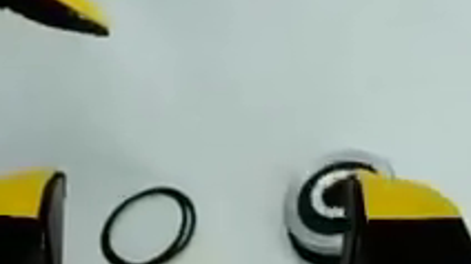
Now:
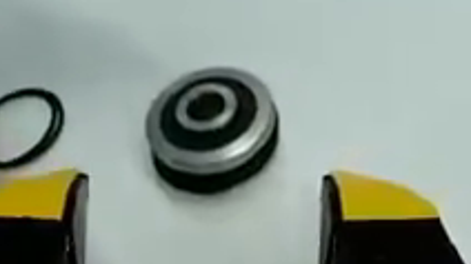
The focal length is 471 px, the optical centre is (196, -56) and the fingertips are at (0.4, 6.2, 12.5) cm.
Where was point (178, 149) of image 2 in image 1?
[313, 233]
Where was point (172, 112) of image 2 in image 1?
[307, 198]
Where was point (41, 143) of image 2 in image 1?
[175, 243]
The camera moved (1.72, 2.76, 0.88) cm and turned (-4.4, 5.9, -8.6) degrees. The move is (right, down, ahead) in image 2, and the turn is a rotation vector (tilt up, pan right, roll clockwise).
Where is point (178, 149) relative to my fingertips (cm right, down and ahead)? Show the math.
Match in image 1: (313, 233)
Lens distortion: too large to triangulate
Estimated depth: about 13.2 cm
Right of the camera: about -0.5 cm
Down from the camera: about 6.2 cm
From the fingertips = (right, down, depth) - fingertips = (-0.5, 6.2, 13.2) - (0.4, 6.2, 12.5) = (-0.9, 0.0, 0.7) cm
Between the fingers? maybe
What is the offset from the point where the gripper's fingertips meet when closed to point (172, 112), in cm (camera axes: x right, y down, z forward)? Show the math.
Match in image 1: (307, 198)
Lens distortion: too large to triangulate
Estimated depth: about 14.4 cm
Right of the camera: about -0.8 cm
Down from the camera: about 5.4 cm
From the fingertips = (right, down, depth) - fingertips = (-0.8, 5.4, 14.4) - (0.4, 6.2, 12.5) = (-1.2, -0.8, 1.9) cm
Between the fingers? no
